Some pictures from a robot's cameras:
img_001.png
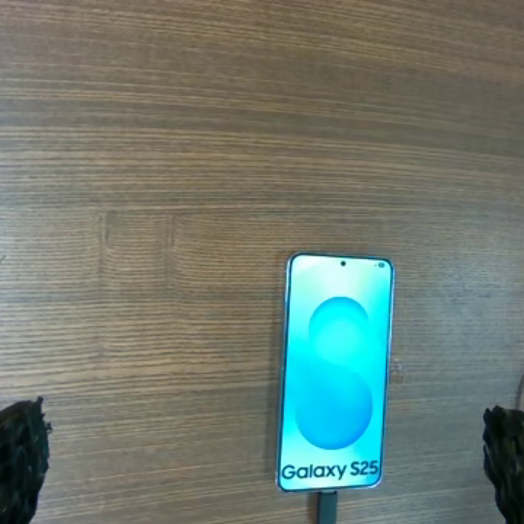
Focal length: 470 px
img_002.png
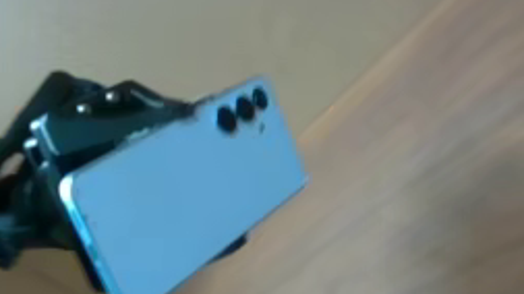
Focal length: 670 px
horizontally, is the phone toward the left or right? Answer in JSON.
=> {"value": "left"}
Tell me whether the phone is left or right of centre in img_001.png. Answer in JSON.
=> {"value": "right"}
